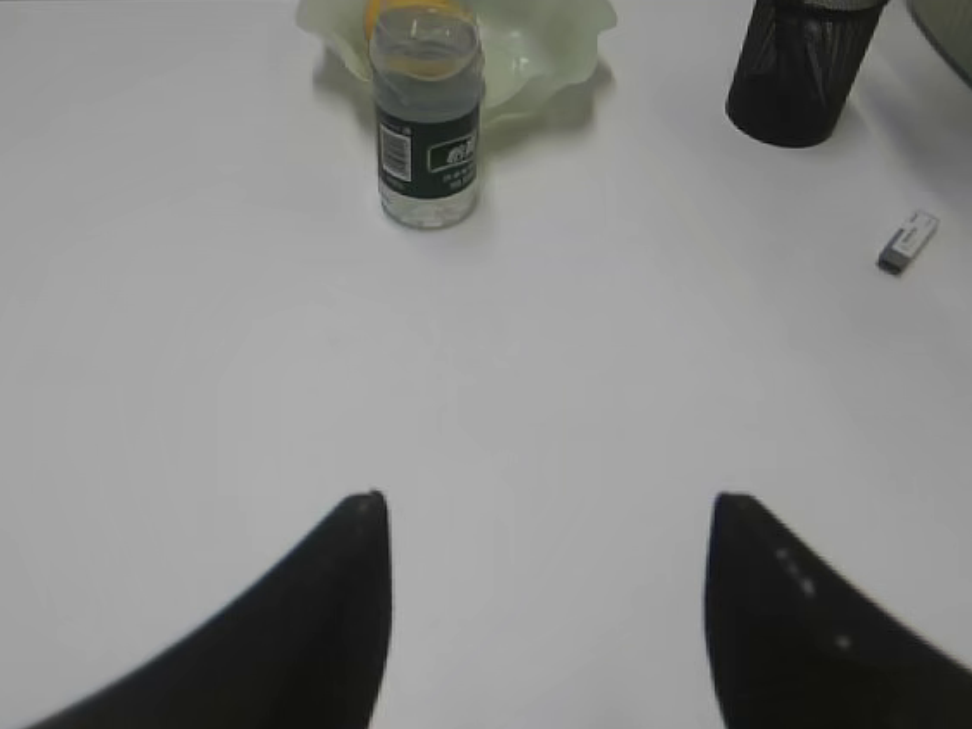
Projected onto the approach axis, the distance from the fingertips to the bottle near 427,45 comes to 35.2 centimeters.
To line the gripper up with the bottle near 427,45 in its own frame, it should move 5.6 centimeters left and 5.4 centimeters up.
